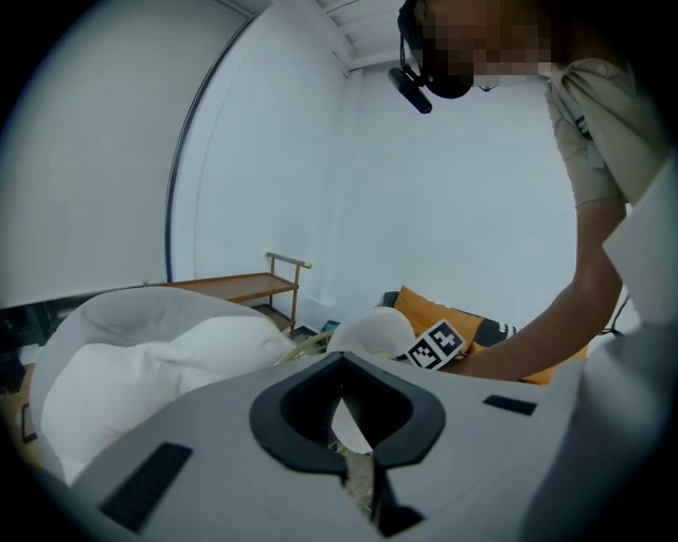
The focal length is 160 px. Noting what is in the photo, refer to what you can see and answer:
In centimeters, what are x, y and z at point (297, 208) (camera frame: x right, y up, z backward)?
(-30.0, 45.1, -109.0)

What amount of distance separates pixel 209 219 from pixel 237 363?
0.736 meters

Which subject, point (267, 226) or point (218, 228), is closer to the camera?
point (218, 228)

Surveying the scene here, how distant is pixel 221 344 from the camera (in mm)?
241

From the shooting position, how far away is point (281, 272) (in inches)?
43.96

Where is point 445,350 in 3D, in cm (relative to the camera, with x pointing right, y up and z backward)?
(18.3, -13.9, -22.9)

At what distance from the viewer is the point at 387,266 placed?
3.736 feet

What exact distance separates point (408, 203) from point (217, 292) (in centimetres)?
122.4

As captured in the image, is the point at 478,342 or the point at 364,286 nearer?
the point at 478,342

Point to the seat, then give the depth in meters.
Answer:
[373, 333], 0.392 meters

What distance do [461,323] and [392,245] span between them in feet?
2.210

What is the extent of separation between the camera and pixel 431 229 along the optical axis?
0.964 m

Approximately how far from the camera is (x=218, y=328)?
0.821 feet

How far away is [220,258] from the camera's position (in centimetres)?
74.4

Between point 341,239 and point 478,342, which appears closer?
point 478,342

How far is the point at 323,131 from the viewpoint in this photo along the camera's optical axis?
1.065 meters

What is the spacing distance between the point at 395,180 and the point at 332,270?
877 millimetres

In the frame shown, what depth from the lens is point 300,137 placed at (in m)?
0.921

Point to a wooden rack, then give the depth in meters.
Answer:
(238, 289), 0.642 meters
